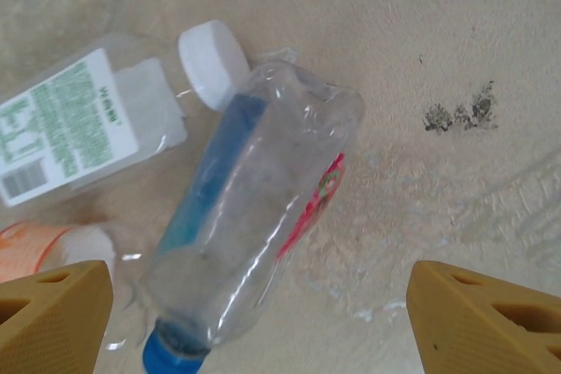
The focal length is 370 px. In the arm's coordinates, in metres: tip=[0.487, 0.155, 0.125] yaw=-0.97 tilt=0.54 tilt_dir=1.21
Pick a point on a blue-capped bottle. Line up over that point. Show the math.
Blue-capped bottle: pixel (245, 223)
Spot straight below the gripper: (306, 226)
Gap right in the image ≈ -0.024 m
Gap up in the image ≈ 0.000 m
Image right, in the arm's axes = (cos(yaw), sin(yaw)) = (cos(-0.97), sin(-0.97)) = (0.565, -0.825)
Image up, in the arm's axes = (-sin(yaw), cos(yaw)) = (0.825, 0.565)
Move = gap right × image right + gap up × image up = -0.024 × (0.565, -0.825) + 0.000 × (0.825, 0.565) = (-0.014, 0.020) m
New position = tip + move = (0.487, 0.155) + (-0.014, 0.020) = (0.473, 0.175) m
Distance to move = √((-0.014)² + 0.020²) = 0.024 m
Lined up before the move (within 0.02 m)? 0.024 ≥ 0.02, so no
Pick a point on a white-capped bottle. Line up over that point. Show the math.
White-capped bottle: pixel (70, 124)
Spot straight below the gripper: (306, 226)
Gap right in the image ≈ -0.117 m
Gap up in the image ≈ 0.041 m
Image right, in the arm's axes = (cos(yaw), sin(yaw)) = (cos(-0.97), sin(-0.97)) = (0.565, -0.825)
Image up, in the arm's axes = (-sin(yaw), cos(yaw)) = (0.825, 0.565)
Move = gap right × image right + gap up × image up = -0.117 × (0.565, -0.825) + 0.041 × (0.825, 0.565) = (-0.032, 0.120) m
New position = tip + move = (0.487, 0.155) + (-0.032, 0.120) = (0.455, 0.275) m
Distance to move = √((-0.032)² + 0.120²) = 0.124 m
Lined up before the move (within 0.02 m)? 0.124 ≥ 0.02, so no
